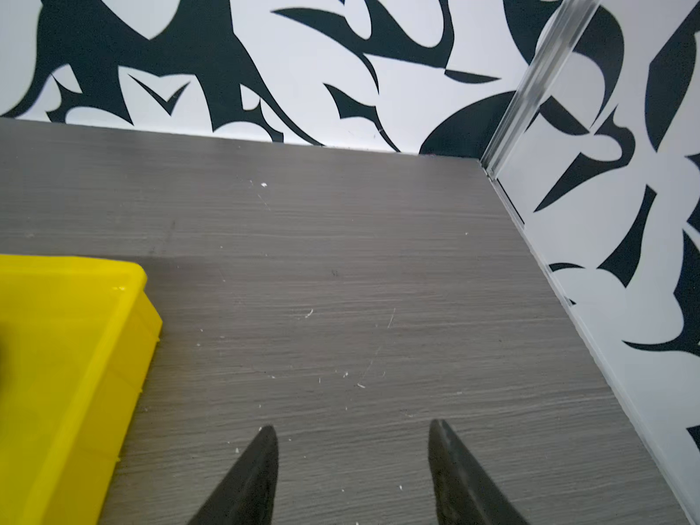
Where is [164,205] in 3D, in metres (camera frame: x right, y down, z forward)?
(-0.225, -0.065, 0.369)

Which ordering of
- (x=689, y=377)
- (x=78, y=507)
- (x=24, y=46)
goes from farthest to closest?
1. (x=24, y=46)
2. (x=689, y=377)
3. (x=78, y=507)

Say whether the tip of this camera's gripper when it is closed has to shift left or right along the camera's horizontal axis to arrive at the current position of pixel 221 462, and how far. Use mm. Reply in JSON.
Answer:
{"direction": "left", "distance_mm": 100}

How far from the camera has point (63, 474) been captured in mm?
167

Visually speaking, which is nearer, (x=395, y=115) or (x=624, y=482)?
(x=624, y=482)

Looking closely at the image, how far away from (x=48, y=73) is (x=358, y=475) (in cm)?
63.0

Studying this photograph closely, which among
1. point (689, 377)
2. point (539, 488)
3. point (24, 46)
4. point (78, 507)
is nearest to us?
point (78, 507)

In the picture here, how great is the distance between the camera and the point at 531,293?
1.243ft

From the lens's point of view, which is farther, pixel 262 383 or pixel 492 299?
pixel 492 299

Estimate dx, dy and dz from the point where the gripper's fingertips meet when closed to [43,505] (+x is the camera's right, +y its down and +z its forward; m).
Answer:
(-0.158, 0.065, 0.061)

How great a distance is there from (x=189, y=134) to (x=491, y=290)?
523 millimetres

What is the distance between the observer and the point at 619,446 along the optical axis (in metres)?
0.28

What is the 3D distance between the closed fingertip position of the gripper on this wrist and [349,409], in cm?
18.0

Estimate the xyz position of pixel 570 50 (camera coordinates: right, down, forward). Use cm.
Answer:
(33.0, -29.6, 42.2)

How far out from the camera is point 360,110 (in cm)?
50.8

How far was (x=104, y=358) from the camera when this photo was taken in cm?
19.7

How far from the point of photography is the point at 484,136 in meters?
0.57

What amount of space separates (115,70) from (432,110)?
0.49m

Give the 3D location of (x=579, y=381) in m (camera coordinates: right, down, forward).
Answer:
(0.255, 0.123, 0.316)

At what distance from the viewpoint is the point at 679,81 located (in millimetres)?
295

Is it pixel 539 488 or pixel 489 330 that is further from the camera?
pixel 489 330

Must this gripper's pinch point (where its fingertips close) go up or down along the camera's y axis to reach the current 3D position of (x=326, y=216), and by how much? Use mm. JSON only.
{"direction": "up", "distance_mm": 109}

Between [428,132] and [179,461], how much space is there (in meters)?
0.56

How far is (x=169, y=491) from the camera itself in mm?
216

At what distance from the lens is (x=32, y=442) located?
0.22 metres

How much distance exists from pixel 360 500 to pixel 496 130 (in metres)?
0.60

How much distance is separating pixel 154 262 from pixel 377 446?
0.922 ft
